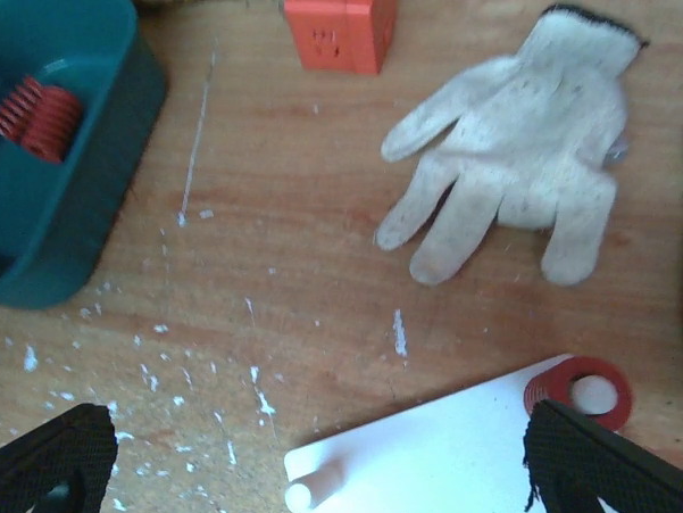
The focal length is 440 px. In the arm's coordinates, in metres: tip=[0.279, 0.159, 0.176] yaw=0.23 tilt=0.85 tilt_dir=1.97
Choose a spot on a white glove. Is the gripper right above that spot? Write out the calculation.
White glove: at (540, 113)
Spot straight below the gripper: (376, 433)
Error right in the image ≈ 0.108 m
Error up in the image ≈ 0.181 m
Image right, in the arm's axes = (cos(yaw), sin(yaw)) = (cos(0.23), sin(0.23)) = (0.974, 0.228)
Image up, in the arm's axes = (-sin(yaw), cos(yaw)) = (-0.228, 0.974)
Move = error right × image right + error up × image up = 0.108 × (0.974, 0.228) + 0.181 × (-0.228, 0.974) = (0.064, 0.201) m
Goal = tip + move = (0.279, 0.159) + (0.064, 0.201) = (0.343, 0.360) m
Length of the move = √(0.064² + 0.201²) = 0.211 m
Lined up (within 0.02 m)? 0.211 ≥ 0.02, so no
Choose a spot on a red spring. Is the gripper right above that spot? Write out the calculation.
Red spring: at (9, 120)
Spot straight below the gripper: (376, 433)
Error right in the image ≈ -0.284 m
Error up in the image ≈ 0.237 m
Image right, in the arm's axes = (cos(yaw), sin(yaw)) = (cos(0.23), sin(0.23)) = (0.974, 0.228)
Image up, in the arm's axes = (-sin(yaw), cos(yaw)) = (-0.228, 0.974)
Move = error right × image right + error up × image up = -0.284 × (0.974, 0.228) + 0.237 × (-0.228, 0.974) = (-0.331, 0.166) m
Goal = tip + move = (0.279, 0.159) + (-0.331, 0.166) = (-0.052, 0.325) m
Length of the move = √((-0.331)² + 0.166²) = 0.370 m
Lined up (within 0.02 m)? 0.370 ≥ 0.02, so no
